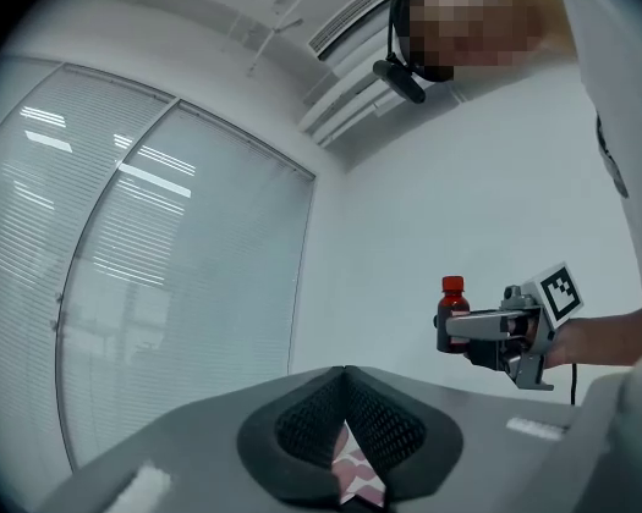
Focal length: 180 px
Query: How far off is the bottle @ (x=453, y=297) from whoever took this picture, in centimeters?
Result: 20.6 cm.
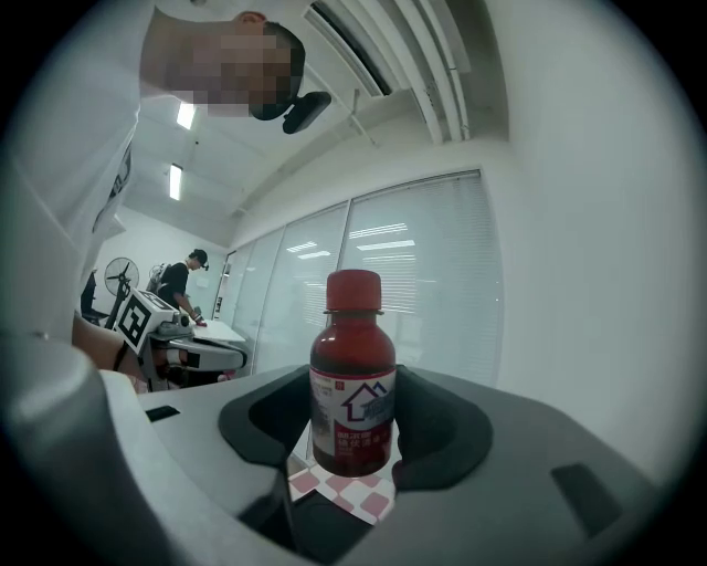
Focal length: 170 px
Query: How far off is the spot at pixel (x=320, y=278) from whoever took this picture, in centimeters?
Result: 142.5 cm.
